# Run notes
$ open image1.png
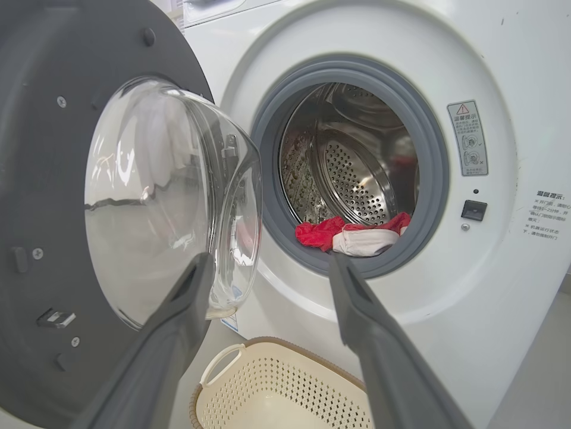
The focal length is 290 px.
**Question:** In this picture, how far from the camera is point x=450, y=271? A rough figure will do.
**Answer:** 39 cm

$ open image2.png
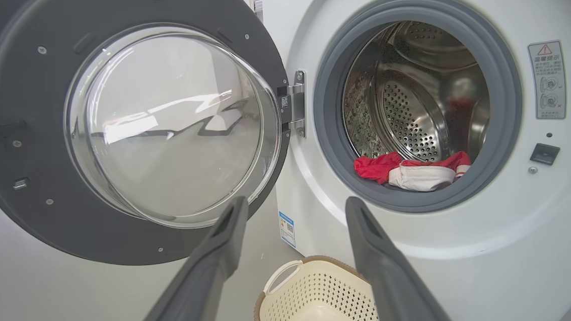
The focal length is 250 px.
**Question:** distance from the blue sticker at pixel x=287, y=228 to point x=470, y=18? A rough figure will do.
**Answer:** 62 cm

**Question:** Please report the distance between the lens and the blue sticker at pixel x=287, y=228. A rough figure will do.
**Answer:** 73 cm

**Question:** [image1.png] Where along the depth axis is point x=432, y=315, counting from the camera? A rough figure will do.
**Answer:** 40 cm

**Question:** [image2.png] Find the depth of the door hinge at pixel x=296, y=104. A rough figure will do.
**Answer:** 52 cm

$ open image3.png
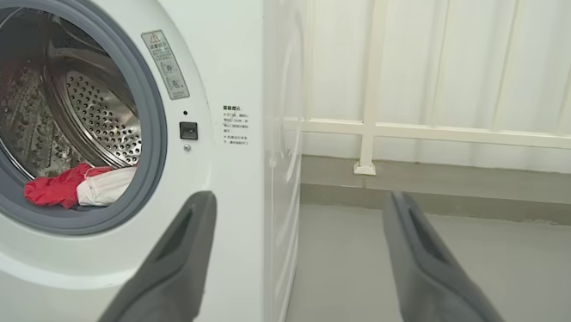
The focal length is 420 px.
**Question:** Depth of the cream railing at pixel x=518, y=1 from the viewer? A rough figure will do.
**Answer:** 115 cm

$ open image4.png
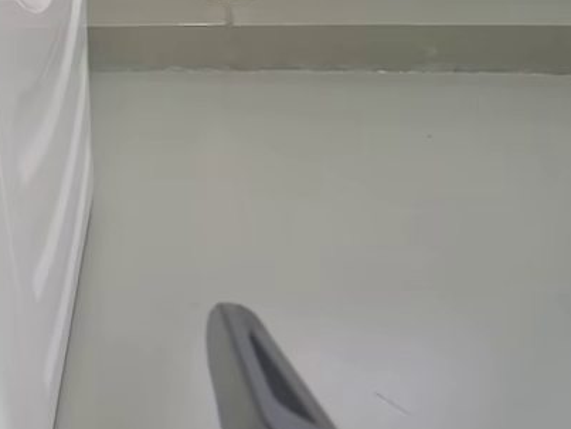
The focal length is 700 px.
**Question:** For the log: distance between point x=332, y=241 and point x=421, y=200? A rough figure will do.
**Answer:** 13 cm

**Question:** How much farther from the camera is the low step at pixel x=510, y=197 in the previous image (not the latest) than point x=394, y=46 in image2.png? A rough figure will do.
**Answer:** 60 cm

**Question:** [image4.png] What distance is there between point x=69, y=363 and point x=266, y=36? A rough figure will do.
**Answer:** 60 cm

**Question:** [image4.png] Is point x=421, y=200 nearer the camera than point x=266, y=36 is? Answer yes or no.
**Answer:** yes

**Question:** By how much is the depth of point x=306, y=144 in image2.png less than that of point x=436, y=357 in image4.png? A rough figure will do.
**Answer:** 10 cm

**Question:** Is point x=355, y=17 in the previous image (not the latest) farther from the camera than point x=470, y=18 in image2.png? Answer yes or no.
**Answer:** yes

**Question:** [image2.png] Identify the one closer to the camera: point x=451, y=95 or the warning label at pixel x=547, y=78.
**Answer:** the warning label at pixel x=547, y=78

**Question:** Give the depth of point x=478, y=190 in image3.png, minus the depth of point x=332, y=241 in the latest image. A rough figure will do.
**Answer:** 51 cm

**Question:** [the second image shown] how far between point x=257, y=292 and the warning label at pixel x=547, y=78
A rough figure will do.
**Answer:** 68 cm

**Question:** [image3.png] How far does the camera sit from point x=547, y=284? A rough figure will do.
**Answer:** 96 cm

